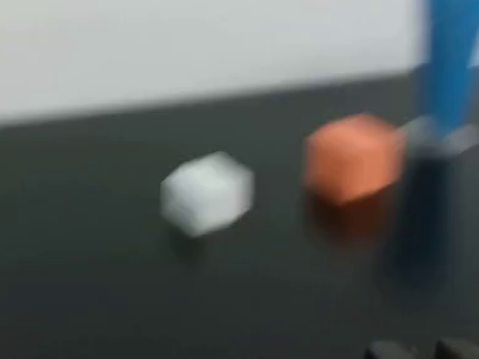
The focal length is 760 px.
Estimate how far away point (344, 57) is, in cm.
70.2
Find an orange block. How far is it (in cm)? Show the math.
Pixel: (353, 155)
Edges: (341, 120), (366, 196)
Span in the image = √((366 - 341)² + (196 - 120)²) = 80 px
True span ≈ 5.4 cm
Distance from the camera = focal length × true span / span in the image = 760 × 5.4 / 80 = 51.3 cm
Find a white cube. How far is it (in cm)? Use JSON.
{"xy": [208, 193], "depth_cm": 46.1}
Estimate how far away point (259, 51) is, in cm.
67.0
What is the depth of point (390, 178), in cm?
52.3
